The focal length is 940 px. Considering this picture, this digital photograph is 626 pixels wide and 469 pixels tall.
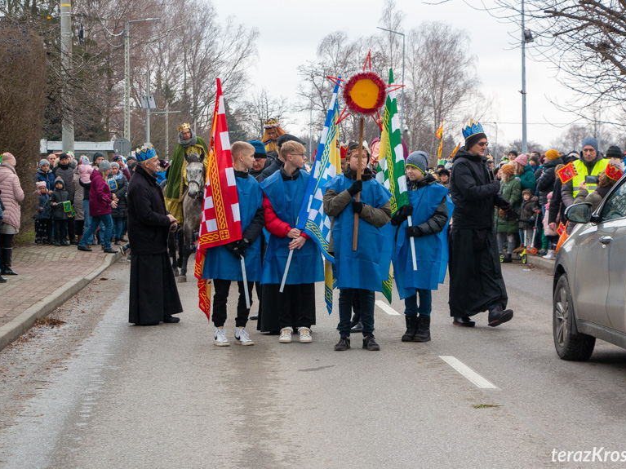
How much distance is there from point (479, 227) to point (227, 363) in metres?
3.62

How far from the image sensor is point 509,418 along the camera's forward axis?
20.4ft

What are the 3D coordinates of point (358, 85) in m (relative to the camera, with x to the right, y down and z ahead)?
(0.44, -1.43, 8.97)

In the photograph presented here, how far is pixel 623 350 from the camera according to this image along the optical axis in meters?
9.12

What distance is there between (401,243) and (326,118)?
4.96ft

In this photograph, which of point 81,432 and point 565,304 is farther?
point 565,304

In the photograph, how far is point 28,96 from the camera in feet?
65.7

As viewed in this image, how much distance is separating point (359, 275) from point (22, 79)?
13.4 m

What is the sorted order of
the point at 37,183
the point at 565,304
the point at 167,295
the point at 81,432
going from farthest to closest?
the point at 37,183
the point at 167,295
the point at 565,304
the point at 81,432

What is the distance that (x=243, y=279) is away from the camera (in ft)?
30.4

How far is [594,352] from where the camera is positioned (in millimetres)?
8965

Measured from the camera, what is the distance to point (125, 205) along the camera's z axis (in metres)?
22.2

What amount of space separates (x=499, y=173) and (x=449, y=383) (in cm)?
1564

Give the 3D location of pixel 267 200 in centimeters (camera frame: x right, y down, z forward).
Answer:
(-46, -34, 942)

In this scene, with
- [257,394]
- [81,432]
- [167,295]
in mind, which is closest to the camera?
[81,432]

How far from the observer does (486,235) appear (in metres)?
10.6

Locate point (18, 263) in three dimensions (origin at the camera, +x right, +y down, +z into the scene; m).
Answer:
(-5.41, 0.54, 17.34)

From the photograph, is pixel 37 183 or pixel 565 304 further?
pixel 37 183

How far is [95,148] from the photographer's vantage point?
4214 cm

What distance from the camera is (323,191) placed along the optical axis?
366 inches

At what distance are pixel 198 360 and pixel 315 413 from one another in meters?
2.44

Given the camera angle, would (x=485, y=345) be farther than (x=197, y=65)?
No

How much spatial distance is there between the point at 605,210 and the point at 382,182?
2745 millimetres
